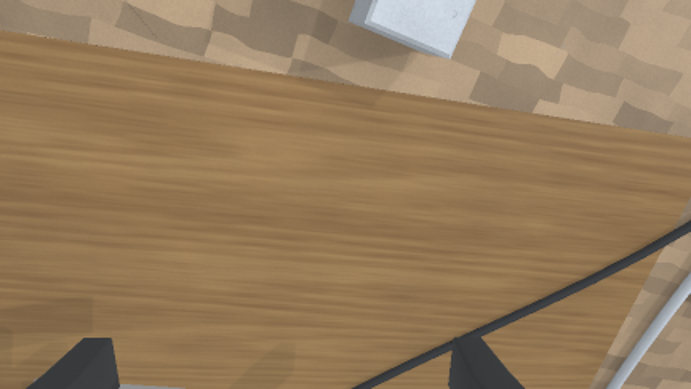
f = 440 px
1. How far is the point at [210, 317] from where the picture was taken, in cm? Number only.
19.7
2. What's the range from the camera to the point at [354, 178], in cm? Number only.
18.4
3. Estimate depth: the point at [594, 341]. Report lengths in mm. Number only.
245
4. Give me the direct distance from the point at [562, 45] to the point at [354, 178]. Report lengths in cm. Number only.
9.5
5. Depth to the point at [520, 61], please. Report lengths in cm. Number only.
17.9
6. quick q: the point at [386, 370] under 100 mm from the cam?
Nope.
